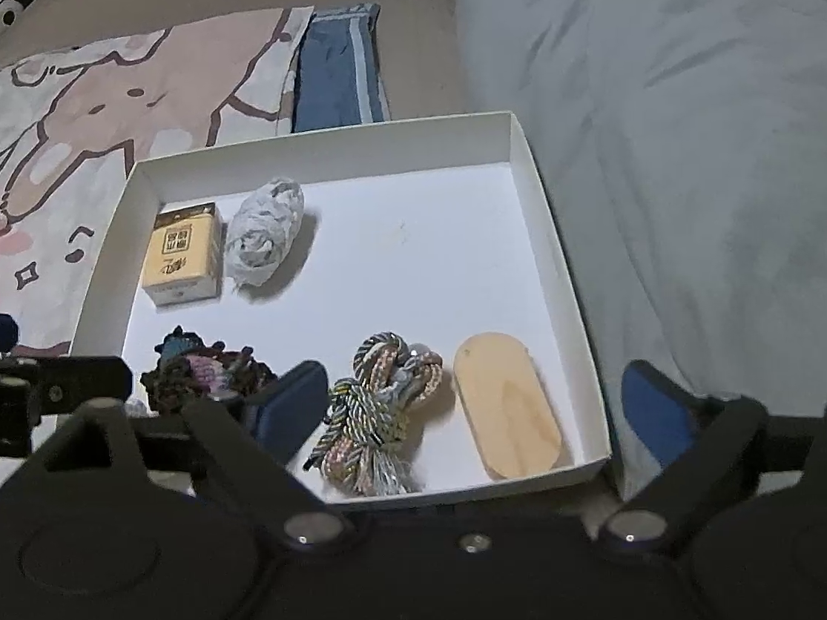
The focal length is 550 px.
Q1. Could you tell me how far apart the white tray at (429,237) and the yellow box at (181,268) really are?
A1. approx. 18.4 centimetres

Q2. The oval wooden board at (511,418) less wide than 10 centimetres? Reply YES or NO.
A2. YES

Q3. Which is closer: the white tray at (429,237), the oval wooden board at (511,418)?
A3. the oval wooden board

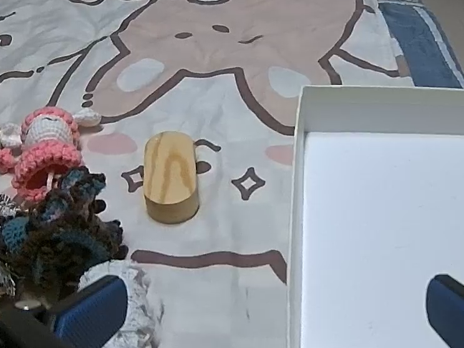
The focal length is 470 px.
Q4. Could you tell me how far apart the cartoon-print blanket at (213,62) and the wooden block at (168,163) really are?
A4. approx. 18.6 centimetres

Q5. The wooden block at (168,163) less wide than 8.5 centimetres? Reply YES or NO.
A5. YES

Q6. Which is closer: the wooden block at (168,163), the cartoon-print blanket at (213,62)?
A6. the wooden block

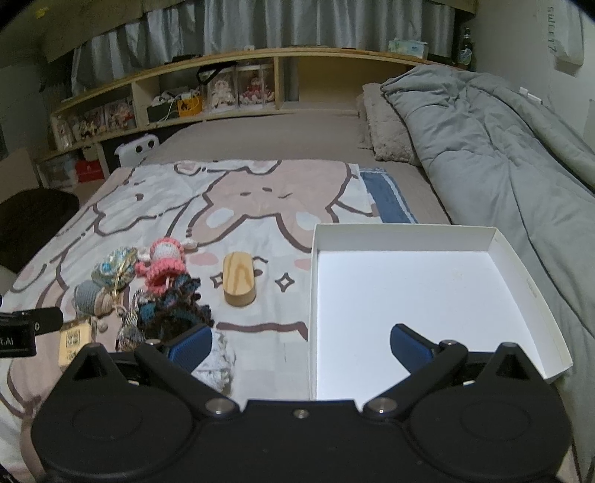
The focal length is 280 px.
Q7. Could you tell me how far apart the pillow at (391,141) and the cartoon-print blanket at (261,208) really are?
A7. approx. 49.8 centimetres

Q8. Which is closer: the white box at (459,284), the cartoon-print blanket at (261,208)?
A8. the white box

